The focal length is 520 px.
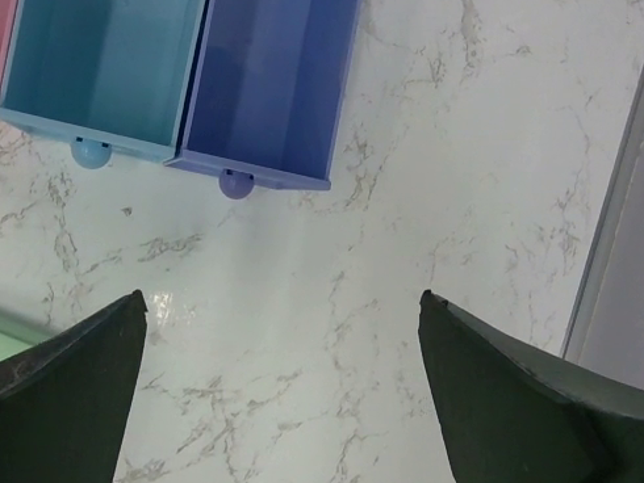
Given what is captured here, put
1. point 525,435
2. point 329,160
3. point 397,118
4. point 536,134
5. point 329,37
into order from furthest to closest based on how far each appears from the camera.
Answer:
point 536,134, point 397,118, point 329,37, point 329,160, point 525,435

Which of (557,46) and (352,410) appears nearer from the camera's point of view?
(352,410)

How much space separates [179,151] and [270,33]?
0.121 m

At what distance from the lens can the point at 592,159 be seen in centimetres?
41.2

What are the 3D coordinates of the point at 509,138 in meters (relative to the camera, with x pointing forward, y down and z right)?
(0.382, -0.075, 0.136)

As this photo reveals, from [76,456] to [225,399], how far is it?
0.230m

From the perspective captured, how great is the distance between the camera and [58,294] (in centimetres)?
28.0

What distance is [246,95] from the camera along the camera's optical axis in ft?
1.008

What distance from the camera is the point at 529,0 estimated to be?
378mm

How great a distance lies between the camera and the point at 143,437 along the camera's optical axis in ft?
1.000

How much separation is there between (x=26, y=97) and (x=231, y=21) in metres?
0.125

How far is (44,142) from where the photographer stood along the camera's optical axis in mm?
271

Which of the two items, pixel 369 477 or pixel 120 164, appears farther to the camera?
pixel 369 477

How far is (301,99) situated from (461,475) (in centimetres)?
23.6

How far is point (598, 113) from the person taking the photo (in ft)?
1.346

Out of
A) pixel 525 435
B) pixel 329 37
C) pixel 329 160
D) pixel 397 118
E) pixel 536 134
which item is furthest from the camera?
pixel 536 134

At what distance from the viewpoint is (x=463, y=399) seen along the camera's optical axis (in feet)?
0.376

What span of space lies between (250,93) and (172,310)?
5.48 inches

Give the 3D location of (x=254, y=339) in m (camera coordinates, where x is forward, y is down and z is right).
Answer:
(0.325, 0.062, -0.043)

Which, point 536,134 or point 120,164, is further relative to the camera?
point 536,134

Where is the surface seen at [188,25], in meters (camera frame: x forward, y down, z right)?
(0.291, -0.126, -0.078)

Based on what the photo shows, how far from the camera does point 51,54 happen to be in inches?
10.39

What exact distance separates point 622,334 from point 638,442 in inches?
18.19
